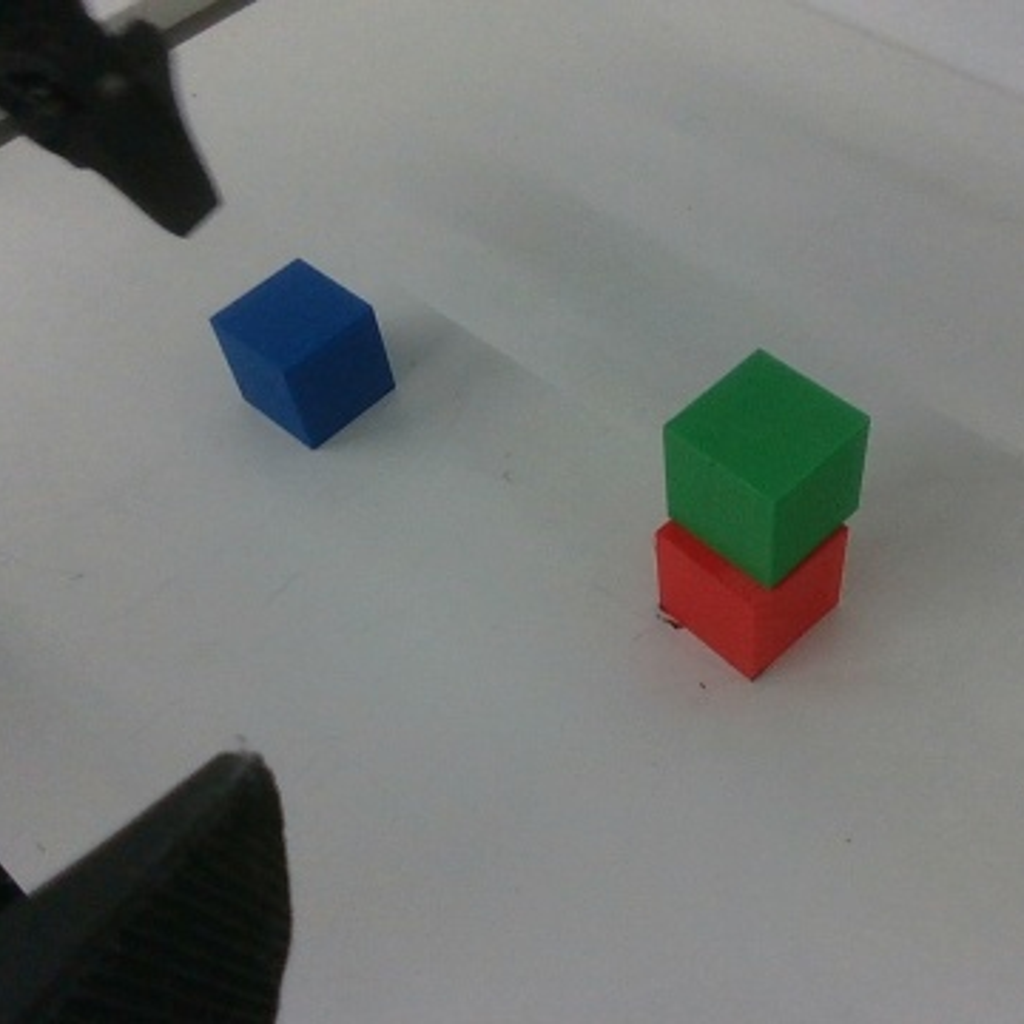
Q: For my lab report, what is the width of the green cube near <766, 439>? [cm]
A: about 6.8 cm
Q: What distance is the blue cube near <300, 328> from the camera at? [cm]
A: about 53.9 cm
